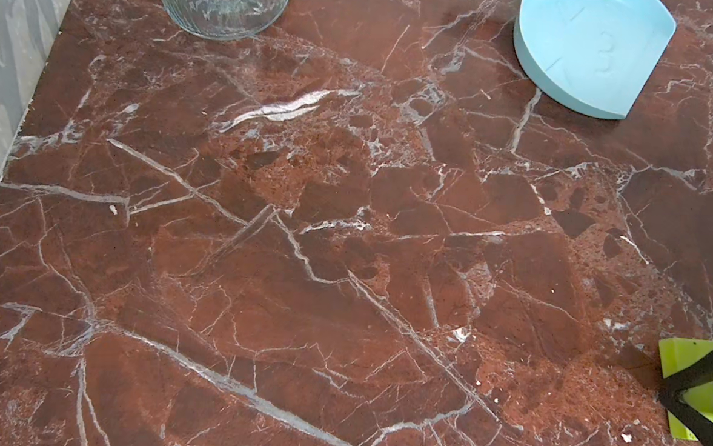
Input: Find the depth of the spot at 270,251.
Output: 12 inches
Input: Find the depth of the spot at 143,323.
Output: 11 inches
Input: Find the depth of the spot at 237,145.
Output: 14 inches
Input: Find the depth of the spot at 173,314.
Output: 11 inches
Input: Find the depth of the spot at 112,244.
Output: 12 inches
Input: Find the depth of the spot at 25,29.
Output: 16 inches
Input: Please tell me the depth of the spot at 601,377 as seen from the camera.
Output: 11 inches
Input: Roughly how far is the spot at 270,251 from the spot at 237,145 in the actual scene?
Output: 4 inches
